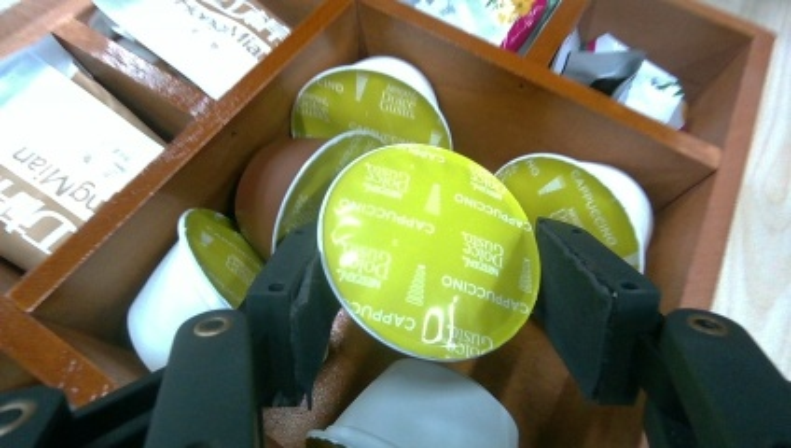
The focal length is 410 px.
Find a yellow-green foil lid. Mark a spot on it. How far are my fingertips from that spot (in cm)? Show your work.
Where the fingertips would meet: pixel (430, 251), depth ~ 11.4 cm
Yellow-green foil lid: pixel (562, 193), depth ~ 11.2 cm
Forward = object depth - fingertip depth = 11.2 - 11.4 = -0.2 cm
Right of the fingertips ~ 3.7 cm
Down from the fingertips ~ -1.6 cm
Distance = sqrt(forward**2 + right**2 + down**2) = sqrt((-0.2)**2 + 3.7**2 + (-1.6)**2) = 4.0 cm
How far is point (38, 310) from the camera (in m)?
0.084
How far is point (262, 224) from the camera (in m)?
0.106
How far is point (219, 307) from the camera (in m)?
0.079
